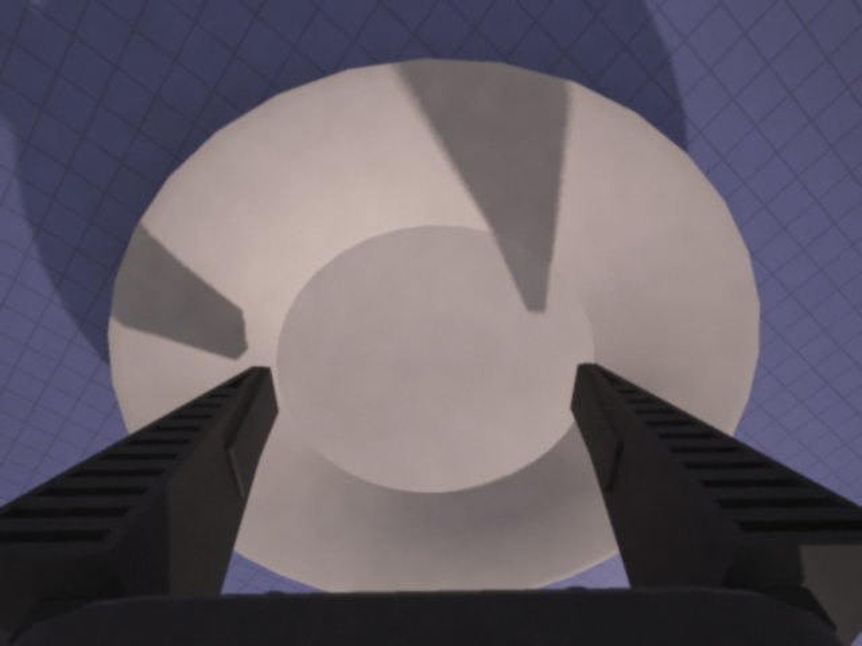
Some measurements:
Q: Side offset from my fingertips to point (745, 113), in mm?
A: right: 70
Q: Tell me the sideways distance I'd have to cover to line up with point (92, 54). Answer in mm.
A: left: 66
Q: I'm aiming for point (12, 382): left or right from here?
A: left
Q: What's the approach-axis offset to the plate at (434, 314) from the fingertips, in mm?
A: 11
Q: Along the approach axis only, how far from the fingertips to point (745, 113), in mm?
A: 17
